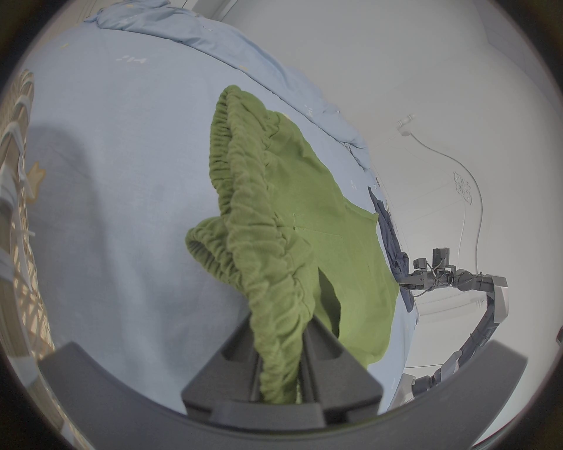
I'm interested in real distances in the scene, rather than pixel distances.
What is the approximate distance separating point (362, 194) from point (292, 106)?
0.39 meters

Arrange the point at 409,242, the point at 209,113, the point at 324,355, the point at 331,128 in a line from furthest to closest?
the point at 409,242 → the point at 331,128 → the point at 209,113 → the point at 324,355

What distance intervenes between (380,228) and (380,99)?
5.050ft

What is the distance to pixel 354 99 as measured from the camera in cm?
118.6

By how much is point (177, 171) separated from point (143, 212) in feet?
0.15

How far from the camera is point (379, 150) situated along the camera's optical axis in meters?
1.06

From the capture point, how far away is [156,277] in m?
0.07

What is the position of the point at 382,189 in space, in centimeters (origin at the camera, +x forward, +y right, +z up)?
(100.2, 77.0, 27.2)

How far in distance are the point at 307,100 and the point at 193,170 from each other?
50.1 centimetres

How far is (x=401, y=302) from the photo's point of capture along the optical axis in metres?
0.47

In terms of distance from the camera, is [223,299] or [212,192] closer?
[223,299]

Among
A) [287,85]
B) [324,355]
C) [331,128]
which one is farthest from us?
[331,128]

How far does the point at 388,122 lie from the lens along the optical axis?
1001mm

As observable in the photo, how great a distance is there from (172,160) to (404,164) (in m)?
1.32

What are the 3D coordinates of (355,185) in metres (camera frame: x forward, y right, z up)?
(0.482, 0.256, 0.135)

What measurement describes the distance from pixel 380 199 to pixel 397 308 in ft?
2.13

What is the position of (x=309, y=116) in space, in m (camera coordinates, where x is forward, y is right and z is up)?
(0.429, 0.093, 0.358)

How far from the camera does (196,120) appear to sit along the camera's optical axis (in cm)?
13.7

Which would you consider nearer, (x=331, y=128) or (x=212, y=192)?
(x=212, y=192)

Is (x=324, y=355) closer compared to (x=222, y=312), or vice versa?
(x=324, y=355)

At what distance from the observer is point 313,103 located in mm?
428

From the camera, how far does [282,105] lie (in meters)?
0.34

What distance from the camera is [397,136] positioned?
0.93 meters
